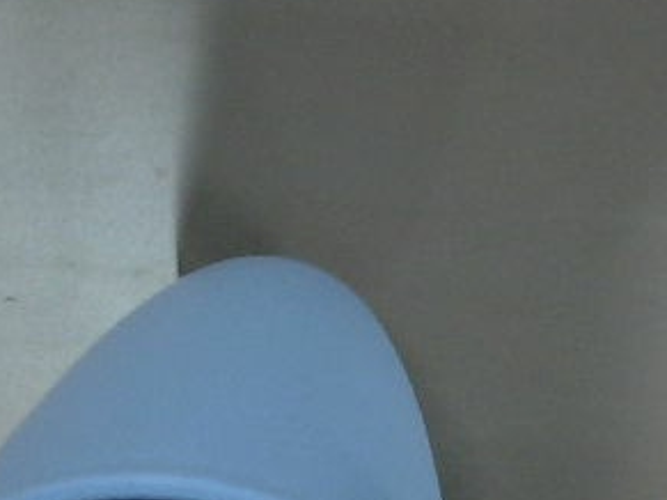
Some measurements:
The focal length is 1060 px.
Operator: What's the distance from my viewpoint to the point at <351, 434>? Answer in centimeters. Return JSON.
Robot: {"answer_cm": 15.6}
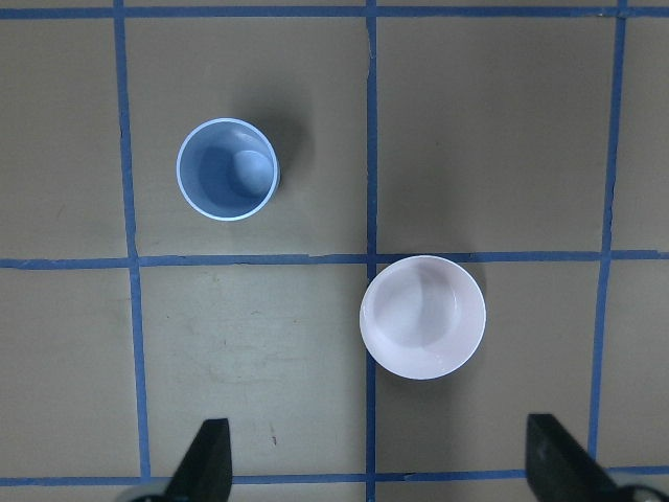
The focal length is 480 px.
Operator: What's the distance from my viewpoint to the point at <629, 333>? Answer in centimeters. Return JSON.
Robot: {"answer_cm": 50.8}
